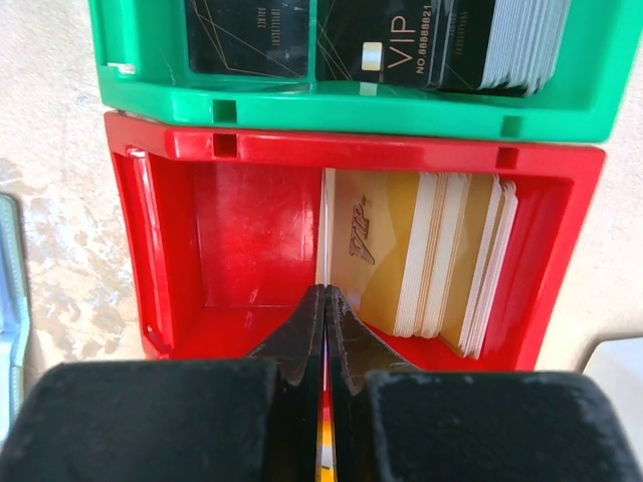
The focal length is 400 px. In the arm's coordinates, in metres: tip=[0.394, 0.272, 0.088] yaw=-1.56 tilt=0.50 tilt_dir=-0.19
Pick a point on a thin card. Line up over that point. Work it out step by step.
Thin card: at (323, 216)
Spot straight below the gripper: (312, 231)
Gap right in the picture ≈ 0.005 m
Gap up in the picture ≈ 0.010 m
Picture right, in the arm's axes = (cos(yaw), sin(yaw)) = (cos(-1.56), sin(-1.56)) = (0.011, -1.000)
Picture up, in the arm's axes = (-sin(yaw), cos(yaw)) = (1.000, 0.011)
Move = gap right * picture right + gap up * picture up = 0.005 * (0.011, -1.000) + 0.010 * (1.000, 0.011) = (0.010, -0.005) m
Target = tip + move = (0.394, 0.272) + (0.010, -0.005) = (0.404, 0.267) m
Distance to move = sqrt(0.010^2 + (-0.005)^2) = 0.011 m
Lined up to begin with (within 0.02 m)? 0.011 < 0.02, so yes
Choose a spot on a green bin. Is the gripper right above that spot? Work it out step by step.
Green bin: at (352, 112)
Spot straight below the gripper: (312, 231)
Gap right in the picture ≈ 0.008 m
Gap up in the picture ≈ 0.066 m
Picture right, in the arm's axes = (cos(yaw), sin(yaw)) = (cos(-1.56), sin(-1.56)) = (0.011, -1.000)
Picture up, in the arm's axes = (-sin(yaw), cos(yaw)) = (1.000, 0.011)
Move = gap right * picture right + gap up * picture up = 0.008 * (0.011, -1.000) + 0.066 * (1.000, 0.011) = (0.066, -0.007) m
Target = tip + move = (0.394, 0.272) + (0.066, -0.007) = (0.460, 0.265) m
Distance to move = sqrt(0.066^2 + (-0.007)^2) = 0.066 m
Lined up (within 0.02 m)? 0.066 >= 0.02, so no
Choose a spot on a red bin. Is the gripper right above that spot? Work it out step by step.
Red bin: at (161, 251)
Spot straight below the gripper: (312, 231)
Gap right in the picture ≈ -0.067 m
Gap up in the picture ≈ 0.009 m, ignoring height (the point only appears below the landing spot because of the viewpoint)
Picture right, in the arm's axes = (cos(yaw), sin(yaw)) = (cos(-1.56), sin(-1.56)) = (0.011, -1.000)
Picture up, in the arm's axes = (-sin(yaw), cos(yaw)) = (1.000, 0.011)
Move = gap right * picture right + gap up * picture up = -0.067 * (0.011, -1.000) + 0.009 * (1.000, 0.011) = (0.008, 0.067) m
Target = tip + move = (0.394, 0.272) + (0.008, 0.067) = (0.402, 0.339) m
Distance to move = sqrt(0.008^2 + 0.067^2) = 0.067 m
Lined up (within 0.02 m)? 0.067 >= 0.02, so no
